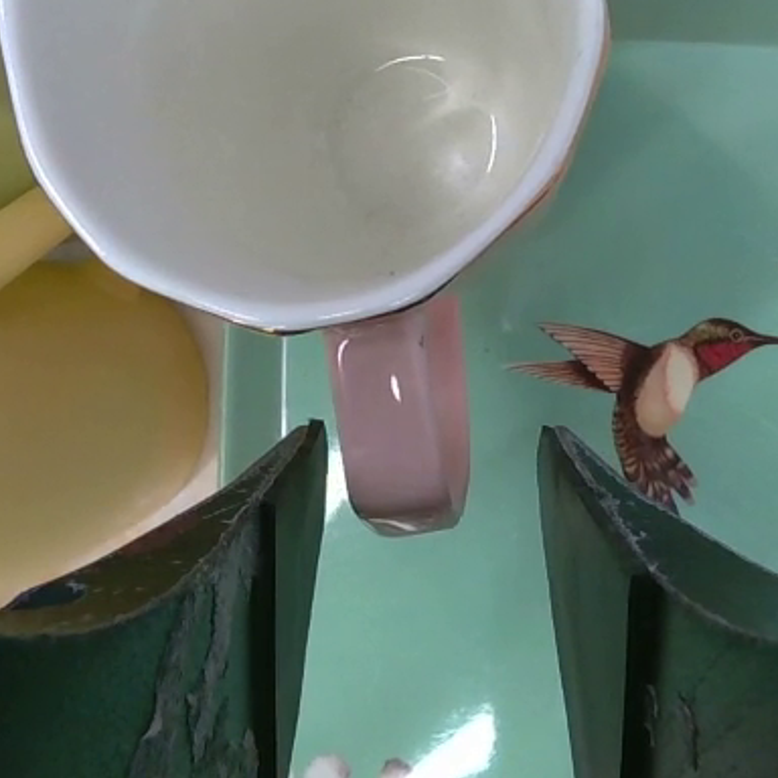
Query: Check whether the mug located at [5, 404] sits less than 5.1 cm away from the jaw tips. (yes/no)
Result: no
